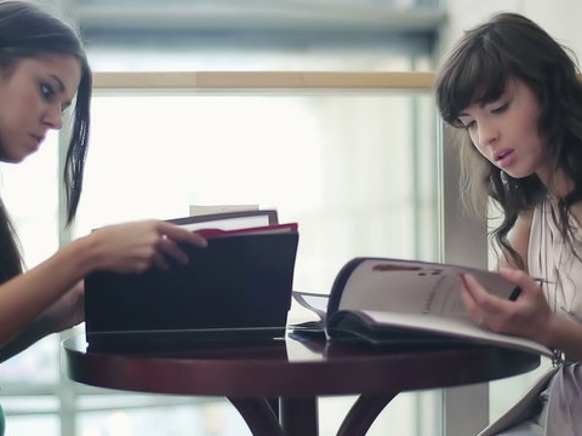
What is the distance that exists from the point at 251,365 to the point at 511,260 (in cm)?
83

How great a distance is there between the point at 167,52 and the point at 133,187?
1.03 metres

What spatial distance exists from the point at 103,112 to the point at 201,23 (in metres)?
1.24

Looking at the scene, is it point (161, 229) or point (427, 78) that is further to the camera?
point (427, 78)

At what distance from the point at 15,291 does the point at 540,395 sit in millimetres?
837

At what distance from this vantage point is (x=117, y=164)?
3569 millimetres

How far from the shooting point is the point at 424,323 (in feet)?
2.92

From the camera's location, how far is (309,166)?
4.11 meters

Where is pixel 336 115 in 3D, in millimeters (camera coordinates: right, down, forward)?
(249, -563, 4211)

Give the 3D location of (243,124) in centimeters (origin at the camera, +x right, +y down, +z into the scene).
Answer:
(-24, -47, 384)

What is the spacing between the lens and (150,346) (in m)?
0.94

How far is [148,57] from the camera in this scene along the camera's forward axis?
4257mm

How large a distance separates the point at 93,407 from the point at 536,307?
9.04ft

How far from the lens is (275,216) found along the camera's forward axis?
3.75 ft

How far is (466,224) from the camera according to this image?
5.63 feet

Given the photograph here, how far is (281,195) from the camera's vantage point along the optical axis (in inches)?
158

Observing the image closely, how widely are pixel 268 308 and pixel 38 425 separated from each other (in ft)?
8.13

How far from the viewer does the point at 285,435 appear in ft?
3.56

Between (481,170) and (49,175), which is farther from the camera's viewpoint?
(49,175)

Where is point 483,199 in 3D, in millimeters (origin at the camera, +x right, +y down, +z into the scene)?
(403, -39, 1624)

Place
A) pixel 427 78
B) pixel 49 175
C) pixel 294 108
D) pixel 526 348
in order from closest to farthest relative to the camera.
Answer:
1. pixel 526 348
2. pixel 427 78
3. pixel 49 175
4. pixel 294 108

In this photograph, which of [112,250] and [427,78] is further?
[427,78]

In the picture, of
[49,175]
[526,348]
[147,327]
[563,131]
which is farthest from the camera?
[49,175]
